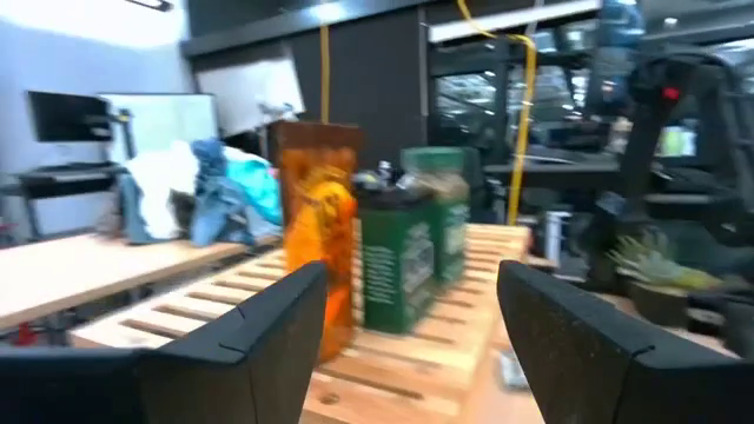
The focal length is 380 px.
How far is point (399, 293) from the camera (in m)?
0.231
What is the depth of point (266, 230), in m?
1.373
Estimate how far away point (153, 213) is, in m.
1.317
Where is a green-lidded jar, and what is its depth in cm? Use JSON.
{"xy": [432, 164], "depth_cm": 28.7}
